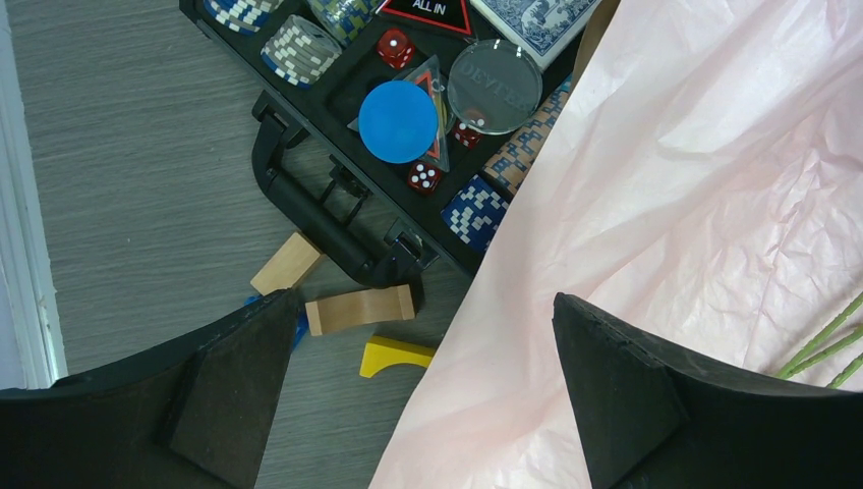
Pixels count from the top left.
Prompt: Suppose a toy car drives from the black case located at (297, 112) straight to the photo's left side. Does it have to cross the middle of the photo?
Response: no

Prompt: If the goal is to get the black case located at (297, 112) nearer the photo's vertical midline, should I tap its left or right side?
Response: left

